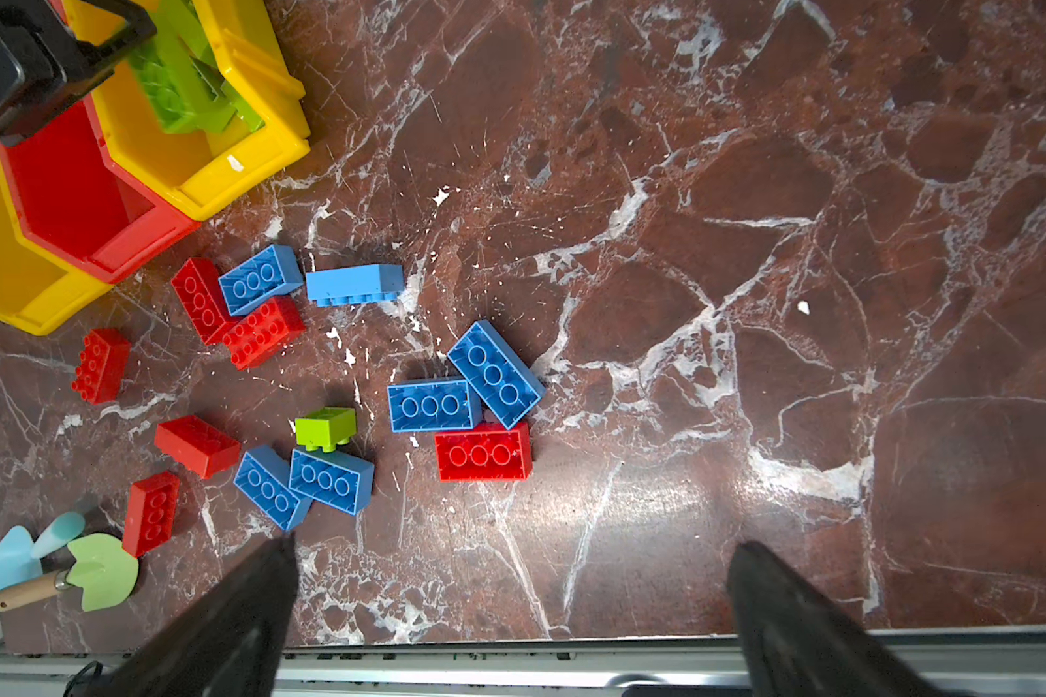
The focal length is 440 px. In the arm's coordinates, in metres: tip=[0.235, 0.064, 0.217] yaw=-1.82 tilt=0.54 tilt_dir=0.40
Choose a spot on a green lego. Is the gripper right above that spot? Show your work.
Green lego: pixel (324, 429)
Spot straight below the gripper: (610, 376)
Offset right in the image ~ -0.205 m
Offset up in the image ~ -0.043 m
Image right, in the arm's axes = (cos(yaw), sin(yaw)) = (cos(-1.82), sin(-1.82)) = (-0.247, -0.969)
Image up, in the arm's axes = (-sin(yaw), cos(yaw)) = (0.969, -0.247)
Move = offset right * image right + offset up * image up = -0.205 * (-0.247, -0.969) + (-0.043) * (0.969, -0.247) = (0.009, 0.209) m
Target = tip + move = (0.235, 0.064) + (0.009, 0.209) = (0.244, 0.273) m
Distance to move = sqrt(0.009**2 + 0.209**2) = 0.209 m
Lined up (within 0.02 m)? 0.209 >= 0.02, so no
